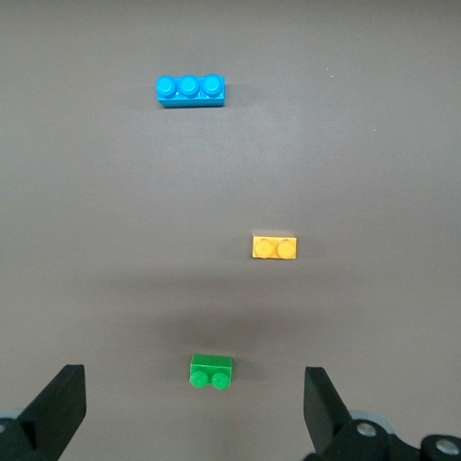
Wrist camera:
1. how far ahead along the gripper direction is the yellow block at x=269, y=247
Roughly is fine. Reply in plain English.
Still 372mm.
2. Tell me which way, left or right, the TCP should go for the yellow block at x=269, y=247. Reply in plain English.
right
3. The yellow block at x=269, y=247 relative to the end effector axis, up/down, as seen from the wrist camera? Roughly is fine. Reply in plain English.
Moving 12mm up aligns it.
